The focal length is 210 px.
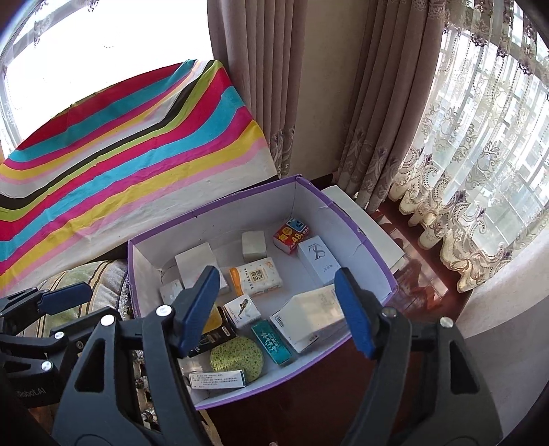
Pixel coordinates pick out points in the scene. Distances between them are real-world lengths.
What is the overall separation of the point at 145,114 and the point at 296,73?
19.93 inches

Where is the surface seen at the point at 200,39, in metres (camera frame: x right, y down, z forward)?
(-0.280, -0.626, 0.529)

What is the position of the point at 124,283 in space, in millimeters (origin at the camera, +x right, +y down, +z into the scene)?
(-203, 93, 214)

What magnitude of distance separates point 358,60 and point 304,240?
804mm

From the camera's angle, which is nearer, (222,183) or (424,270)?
(222,183)

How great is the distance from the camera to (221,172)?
355 mm

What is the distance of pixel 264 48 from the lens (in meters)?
0.448

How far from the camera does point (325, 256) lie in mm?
336

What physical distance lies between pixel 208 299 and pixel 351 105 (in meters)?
0.980

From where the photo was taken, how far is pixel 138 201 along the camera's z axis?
303 millimetres

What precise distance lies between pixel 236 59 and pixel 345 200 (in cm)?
43.0

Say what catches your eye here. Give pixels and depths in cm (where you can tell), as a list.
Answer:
- green packet (272,341): 25.2 cm
- orange tissue pack (255,276): 31.8 cm
- blurred white carton (308,315)
- red packet (292,233): 37.1 cm
- green sponge (237,357): 24.7 cm
- purple-rimmed cardboard box (223,219): 33.4 cm

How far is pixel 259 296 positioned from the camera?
32.2cm

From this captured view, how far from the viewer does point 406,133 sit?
67.0cm

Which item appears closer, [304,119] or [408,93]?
[408,93]

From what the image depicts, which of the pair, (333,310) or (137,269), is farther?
(137,269)

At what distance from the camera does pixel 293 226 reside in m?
0.382

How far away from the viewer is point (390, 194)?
101.5cm
